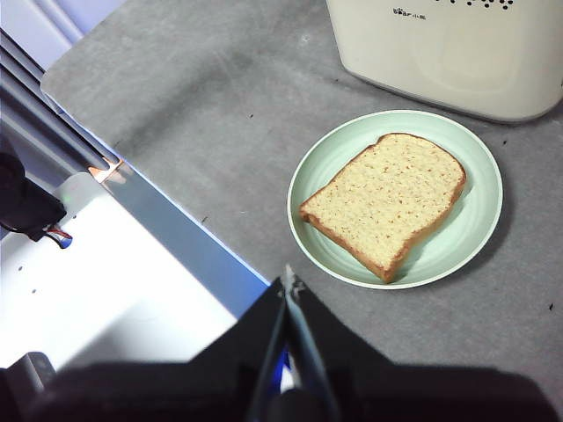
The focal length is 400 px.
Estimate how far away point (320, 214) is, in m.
0.39
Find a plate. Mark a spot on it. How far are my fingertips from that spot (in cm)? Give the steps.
Where the fingertips would meet: at (288, 286), depth ~ 13.4 cm
Plate: at (468, 228), depth ~ 35.5 cm
Ahead = object depth - fingertip depth = 35.5 - 13.4 = 22.1 cm
Right of the fingertips ~ 16.0 cm
Down from the fingertips ~ -0.9 cm
Distance = sqrt(ahead**2 + right**2 + down**2) = sqrt(22.1**2 + 16.0**2 + (-0.9)**2) = 27.3 cm
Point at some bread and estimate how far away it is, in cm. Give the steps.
Position in the image: (398, 189)
Edge pixels: (343, 246), (432, 143)
Size in the image = sqrt((432 - 343)**2 + (246 - 143)**2) = 136 px
True size ~ 13.8 cm
Distance = focal length * true size / size in the image = 400 * 13.8 / 136 = 40.6 cm
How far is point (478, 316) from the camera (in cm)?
32.4
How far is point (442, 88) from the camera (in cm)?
39.4
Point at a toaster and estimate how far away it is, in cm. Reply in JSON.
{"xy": [484, 59], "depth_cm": 33.5}
